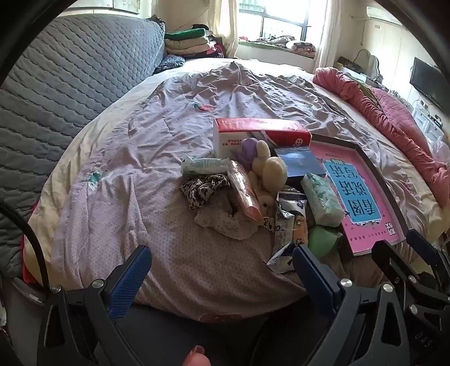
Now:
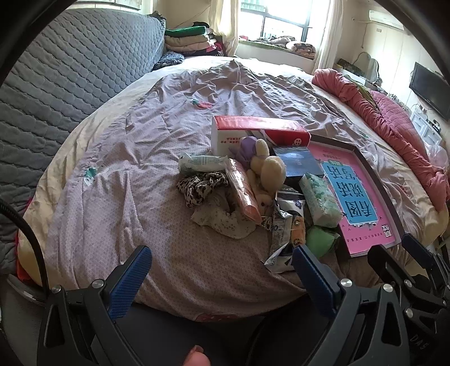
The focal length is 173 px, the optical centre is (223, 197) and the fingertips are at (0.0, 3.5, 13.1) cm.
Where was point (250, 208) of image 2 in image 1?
[251, 210]
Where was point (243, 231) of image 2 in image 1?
[246, 232]
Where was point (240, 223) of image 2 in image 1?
[242, 224]
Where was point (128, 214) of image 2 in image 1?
[133, 218]
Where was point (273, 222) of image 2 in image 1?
[276, 222]
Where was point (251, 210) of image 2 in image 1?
[253, 211]
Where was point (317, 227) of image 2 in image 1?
[320, 226]
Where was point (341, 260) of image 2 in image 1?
[344, 259]
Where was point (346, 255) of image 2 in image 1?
[349, 254]
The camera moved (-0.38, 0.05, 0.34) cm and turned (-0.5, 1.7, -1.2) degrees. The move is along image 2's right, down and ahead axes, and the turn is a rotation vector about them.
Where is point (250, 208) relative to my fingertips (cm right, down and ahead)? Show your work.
Same point in image 1: (251, 210)
Lens distortion: small
With the camera's turn undone = (251, 210) rotated by (0.5, -1.7, 1.2) degrees = (245, 209)
Parallax in x = 245 - 250 = -5 px, too small to triangulate
Depth by eye ≈ 19.0 cm
Right of the camera = (x - centre x) × depth / focal length = (250 - 223) × 19.0 / 173 = 3.0 cm
Down from the camera = (y - centre y) × depth / focal length = (208 - 197) × 19.0 / 173 = 1.2 cm
Offset = (right, down, depth) - fingertips = (3.0, 1.2, 19.0) - (0.0, 3.5, 13.1) = (3.0, -2.3, 5.9) cm
Would closing now pinch that exact spot? no
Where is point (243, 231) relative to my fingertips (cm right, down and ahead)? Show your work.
Same point in image 1: (246, 232)
Lens distortion: small
With the camera's turn undone = (246, 232) rotated by (0.5, -1.7, 1.2) degrees = (240, 231)
Parallax in x = 240 - 243 = -3 px, too small to triangulate
Depth by eye ≈ 22.2 cm
Right of the camera ≈ 2.7 cm
Down from the camera ≈ 4.5 cm
Offset = (right, down, depth) - fingertips = (2.7, 4.5, 22.2) - (0.0, 3.5, 13.1) = (2.7, 1.0, 9.1) cm
Would closing now pinch that exact spot? no
